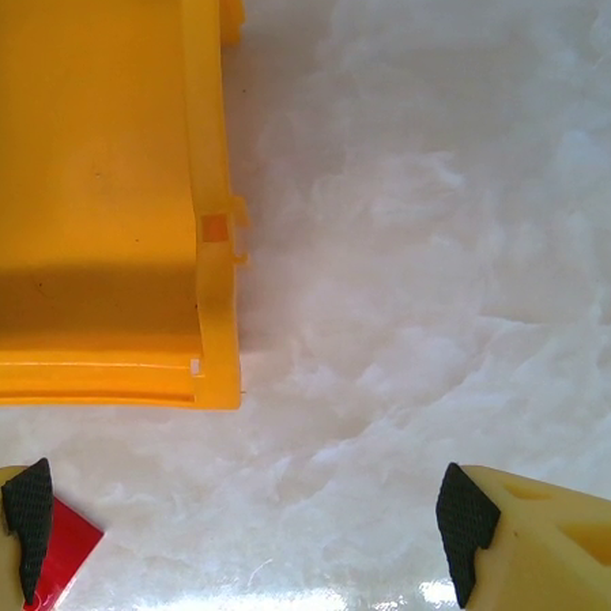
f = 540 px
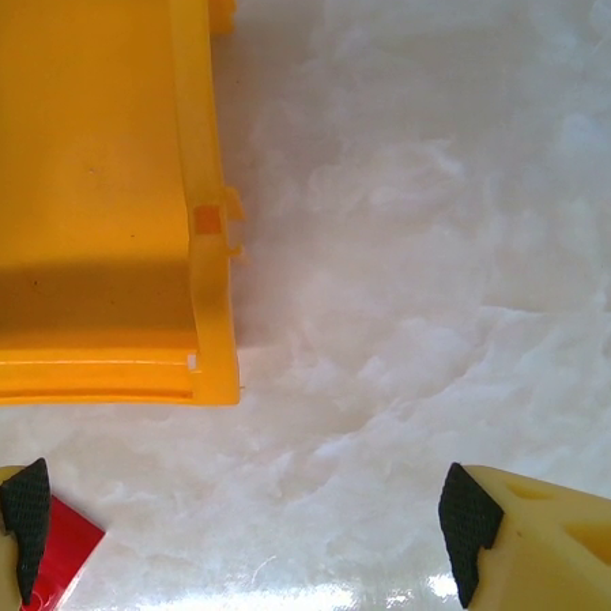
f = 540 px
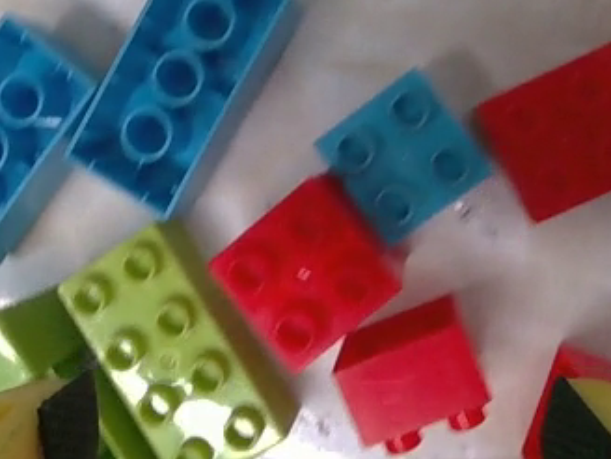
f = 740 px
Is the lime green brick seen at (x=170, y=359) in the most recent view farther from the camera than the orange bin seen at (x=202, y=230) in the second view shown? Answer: yes
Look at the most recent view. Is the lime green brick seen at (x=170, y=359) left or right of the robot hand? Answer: left
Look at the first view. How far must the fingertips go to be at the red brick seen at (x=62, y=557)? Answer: around 14.8 centimeters
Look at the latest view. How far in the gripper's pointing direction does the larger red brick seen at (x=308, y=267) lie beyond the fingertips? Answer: around 6.4 centimeters
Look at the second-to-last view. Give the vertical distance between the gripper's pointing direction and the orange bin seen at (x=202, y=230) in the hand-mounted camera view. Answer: up by 2.7 centimeters
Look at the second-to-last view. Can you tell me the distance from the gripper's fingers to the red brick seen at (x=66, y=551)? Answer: around 14.6 centimeters
